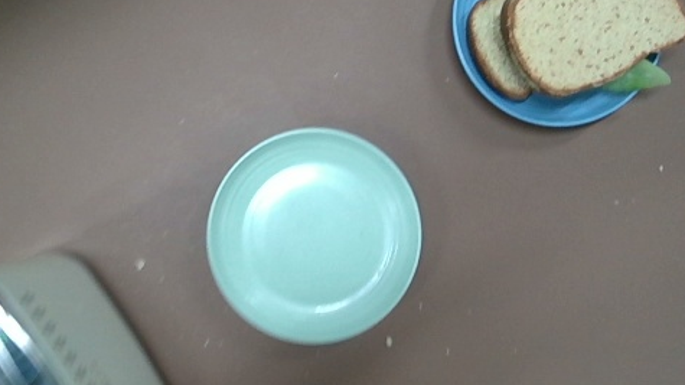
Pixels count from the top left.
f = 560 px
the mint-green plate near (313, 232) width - 19.7 cm
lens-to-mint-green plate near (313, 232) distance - 53.5 cm
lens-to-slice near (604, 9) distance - 47.6 cm
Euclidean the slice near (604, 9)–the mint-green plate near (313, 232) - 32.1 cm
